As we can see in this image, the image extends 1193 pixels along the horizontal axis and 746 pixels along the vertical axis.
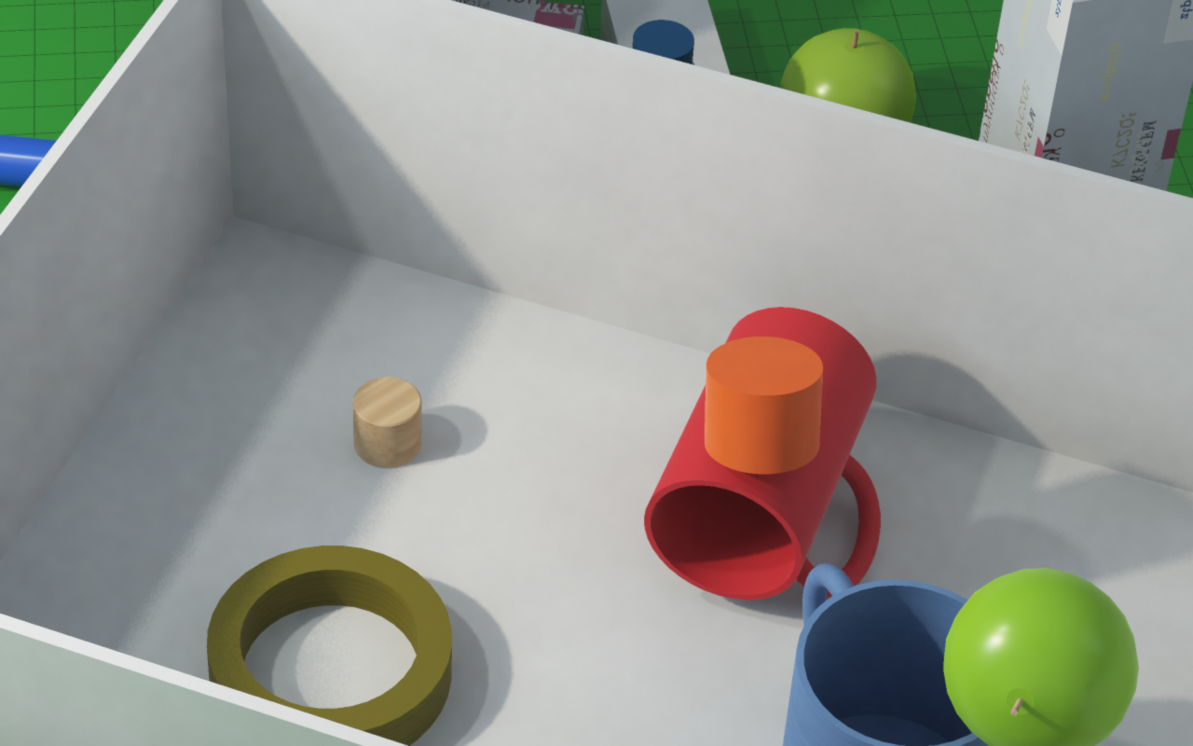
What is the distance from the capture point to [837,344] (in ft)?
4.38

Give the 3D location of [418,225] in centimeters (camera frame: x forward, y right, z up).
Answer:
(145.0, -8.6, 7.1)

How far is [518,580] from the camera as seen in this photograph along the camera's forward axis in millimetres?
1334

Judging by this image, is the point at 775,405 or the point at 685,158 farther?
the point at 685,158

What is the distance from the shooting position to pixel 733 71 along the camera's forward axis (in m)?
1.59

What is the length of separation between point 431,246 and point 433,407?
9.2 centimetres

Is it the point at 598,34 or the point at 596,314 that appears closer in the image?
the point at 596,314

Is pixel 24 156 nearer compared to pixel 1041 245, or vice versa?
pixel 1041 245

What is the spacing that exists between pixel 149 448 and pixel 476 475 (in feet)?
0.49

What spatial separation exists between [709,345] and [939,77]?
0.25m

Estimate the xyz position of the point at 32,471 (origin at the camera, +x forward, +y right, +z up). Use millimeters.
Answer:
(1335, -251, -44)

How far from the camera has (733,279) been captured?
4.594ft

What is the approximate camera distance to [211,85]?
141.2 centimetres

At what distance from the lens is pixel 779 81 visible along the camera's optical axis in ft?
5.21

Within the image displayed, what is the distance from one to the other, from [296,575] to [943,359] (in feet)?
1.04

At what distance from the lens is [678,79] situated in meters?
1.33

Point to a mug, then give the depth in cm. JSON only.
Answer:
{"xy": [873, 665], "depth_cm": 126.0}

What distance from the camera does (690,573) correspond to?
131.8 cm
